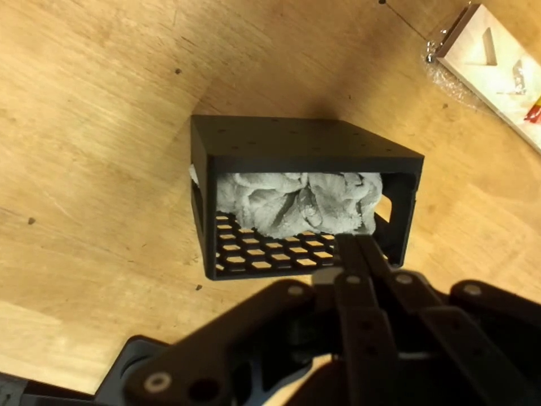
Out of the point at (9, 24) and the point at (295, 354), which is closer in? Answer: The point at (295, 354).
Out of the point at (491, 272) and the point at (80, 75), which is closer in? Answer: The point at (80, 75).
Out of the black box @ (308, 138) and the point at (130, 131), which is closer in? Answer: The black box @ (308, 138).
